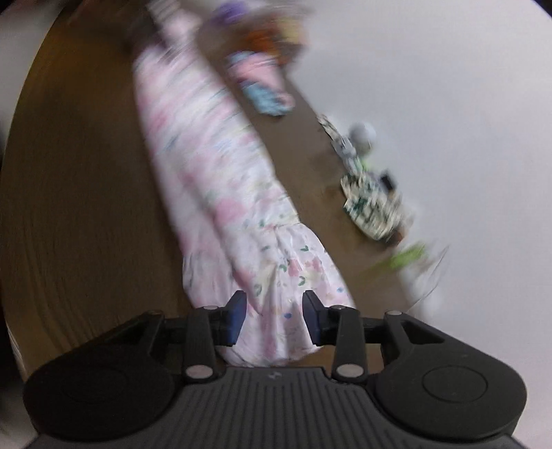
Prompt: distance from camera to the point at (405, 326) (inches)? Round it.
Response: 3 in

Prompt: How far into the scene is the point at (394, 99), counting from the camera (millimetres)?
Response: 667 mm

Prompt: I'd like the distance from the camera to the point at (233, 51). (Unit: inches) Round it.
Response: 20 in

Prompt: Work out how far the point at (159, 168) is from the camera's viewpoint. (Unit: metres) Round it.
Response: 0.19 m

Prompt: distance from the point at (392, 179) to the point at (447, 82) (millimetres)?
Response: 386 mm

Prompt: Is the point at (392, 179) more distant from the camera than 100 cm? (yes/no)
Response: no

